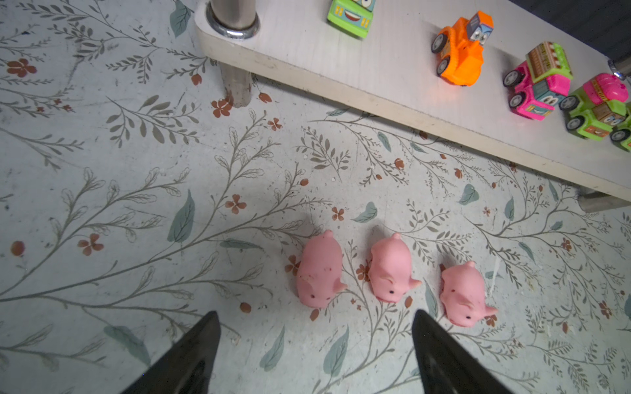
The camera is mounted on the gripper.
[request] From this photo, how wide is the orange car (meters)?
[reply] I'd estimate 0.037 meters.
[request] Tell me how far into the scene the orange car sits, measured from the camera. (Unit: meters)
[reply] I'd say 0.167 meters.
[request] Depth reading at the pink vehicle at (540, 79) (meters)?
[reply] Roughly 0.180 meters.
